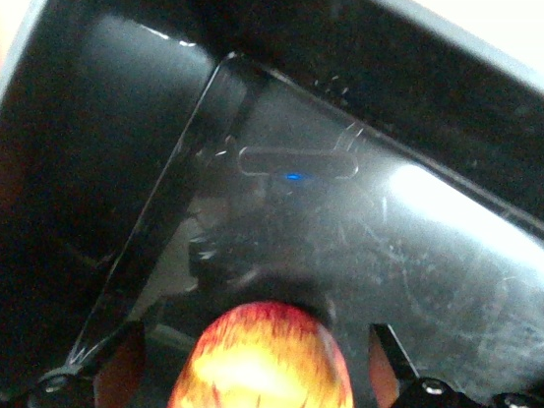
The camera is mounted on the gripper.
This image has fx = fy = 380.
3D dist the spot at pixel <312, 371> to the apple at <259, 375>: 1.7 centimetres
estimated depth of the spot at pixel <466, 301>: 17.1 centimetres
lens-to-spot at pixel <81, 100> distance: 10.0 centimetres
more distant of the apple at <259, 375> / the spot at pixel <503, 85>: The apple at <259, 375>
the spot at pixel <137, 245> depth (from camera): 18.4 centimetres
range to the spot at pixel <479, 154>: 12.3 centimetres
camera-nearest of the spot at pixel <312, 371> and the spot at pixel <351, 307>: The spot at pixel <312, 371>
